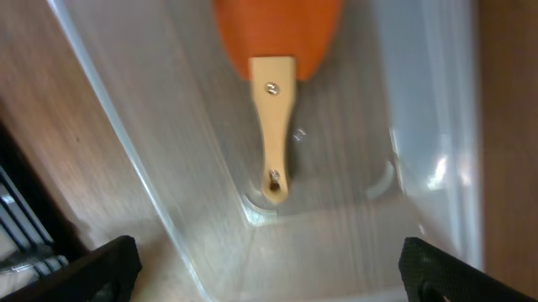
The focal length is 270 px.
Along its own axes, the gripper should go toward the pale wooden handle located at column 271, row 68 by 3 millimetres right and 41 millimetres up.
Taken left-right from the claw, the container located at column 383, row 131 is located 103 millimetres right.
The container lies ahead of the gripper tips, along the gripper axis, by 157 millimetres.
